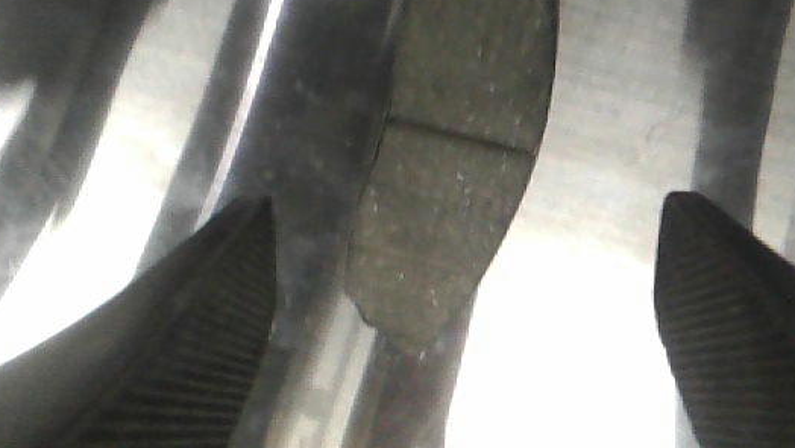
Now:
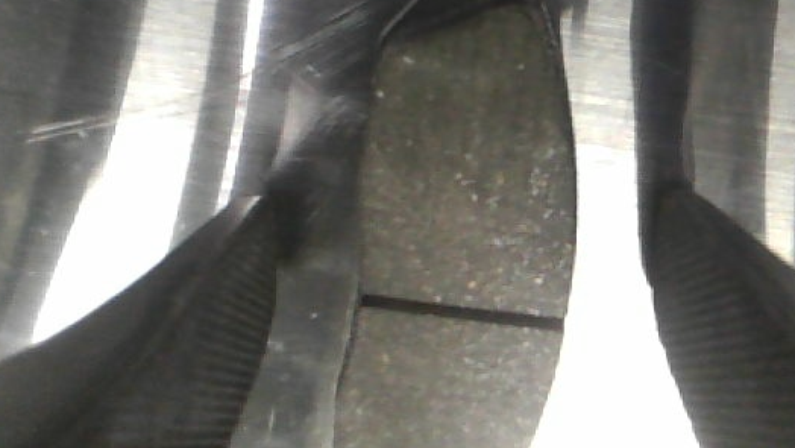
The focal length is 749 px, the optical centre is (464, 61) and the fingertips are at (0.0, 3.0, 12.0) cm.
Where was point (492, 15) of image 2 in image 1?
out of view
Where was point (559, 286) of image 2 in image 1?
[531, 126]
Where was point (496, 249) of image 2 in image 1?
[490, 93]
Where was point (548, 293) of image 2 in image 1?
[523, 131]
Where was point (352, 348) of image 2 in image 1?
[377, 158]
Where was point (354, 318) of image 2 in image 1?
[381, 134]
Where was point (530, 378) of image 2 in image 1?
[503, 195]
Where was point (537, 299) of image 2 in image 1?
[515, 134]
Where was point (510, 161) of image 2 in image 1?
[508, 28]
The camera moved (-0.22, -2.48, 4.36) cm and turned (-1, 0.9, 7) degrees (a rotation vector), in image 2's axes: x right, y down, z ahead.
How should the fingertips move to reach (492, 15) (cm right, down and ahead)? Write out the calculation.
In image 1: out of view, so can't triangulate
Depth ~ 10.4 cm
Right of the camera = (x - centre x) * depth / focal length = (492 - 464) * 10.4 / 749 = 0.4 cm
Down from the camera = (y - centre y) * depth / focal length = (15 - 61) * 10.4 / 749 = -0.6 cm
From the fingertips = (right, down, depth) - fingertips = (0.4, -0.6, 10.4) - (0.0, 3.0, 12.0) = (0.4, -3.6, -1.6) cm
Between the fingers? no
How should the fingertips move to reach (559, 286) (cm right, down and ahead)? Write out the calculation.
In image 1: (531, 126)
Lens distortion: small
Corrected for the turn = (531, 126) rotated by (1, -0.9, -7) degrees = (526, 105)
Disparity in y = 105 - 286 = -181 px
Pixels from centre = 105 - 61 = 44 px
Depth = (focal length * move down - pixels from centre * move ahead) / disparity = (749 * (-2.48) - 44 * 4.36) / (-181) = (-1857.52 - 191.84) / (-181) = -2049.36 / (-181) = 11.3 cm
Right of the camera = (x - centre x) * depth / focal length = (559 - 464) * 11.3 / 749 = 1.4 cm
Down from the camera = (y - centre y) * depth / focal length = (286 - 61) * 11.3 / 749 = 3.4 cm
From the fingertips = (right, down, depth) - fingertips = (1.4, 3.4, 11.3) - (0.0, 3.0, 12.0) = (1.4, 0.4, -0.7) cm
Between the fingers? yes
